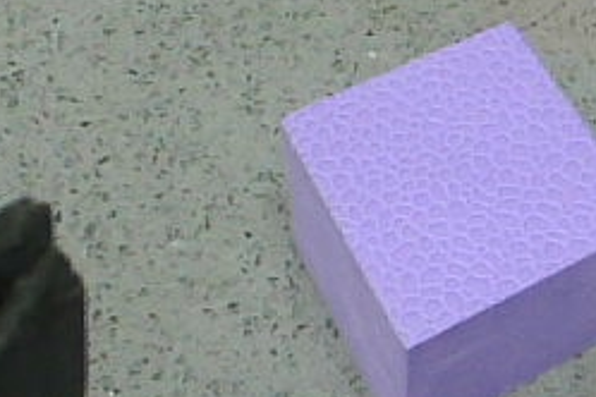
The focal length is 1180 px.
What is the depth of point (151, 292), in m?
0.29
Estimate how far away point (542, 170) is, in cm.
25.2
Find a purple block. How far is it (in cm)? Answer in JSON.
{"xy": [472, 230], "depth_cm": 24.2}
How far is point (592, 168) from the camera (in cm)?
25.3
